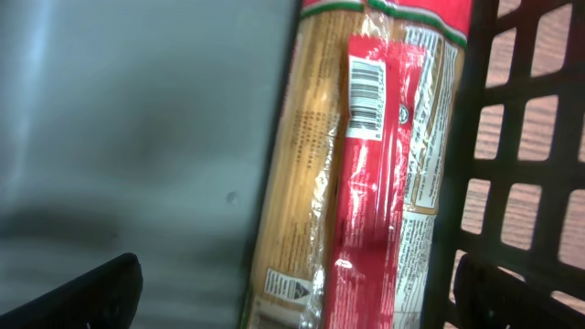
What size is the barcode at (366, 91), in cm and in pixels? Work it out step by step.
Physical size ≈ 3.2 cm
Edge pixels: (365, 138), (368, 59)
Size in pixels = √((368 − 365)² + (138 − 59)²) = 79 px
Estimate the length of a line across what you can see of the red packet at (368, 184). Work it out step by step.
Physical size ≈ 2.7 cm
Edge pixels: (340, 182), (403, 187)
Size in pixels = √((403 − 340)² + (187 − 182)²) = 63 px
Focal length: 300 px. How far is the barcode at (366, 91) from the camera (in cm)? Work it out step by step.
Distance from the camera = focal length × physical size ÷ size in pixels = 300 × 3.2 ÷ 79 = 12.2 cm
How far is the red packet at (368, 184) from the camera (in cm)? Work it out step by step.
Distance from the camera = focal length × physical size ÷ size in pixels = 300 × 2.7 ÷ 63 = 12.9 cm
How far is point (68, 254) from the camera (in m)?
0.148
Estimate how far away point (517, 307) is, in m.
0.069
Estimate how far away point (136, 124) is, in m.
0.149
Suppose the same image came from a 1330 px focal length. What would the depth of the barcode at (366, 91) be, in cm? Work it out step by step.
Distance from the camera = focal length × physical size ÷ size in pixels = 1330 × 3.2 ÷ 79 = 53.9 cm
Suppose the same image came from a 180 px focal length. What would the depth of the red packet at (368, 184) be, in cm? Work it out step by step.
Distance from the camera = focal length × physical size ÷ size in pixels = 180 × 2.7 ÷ 63 = 7.7 cm
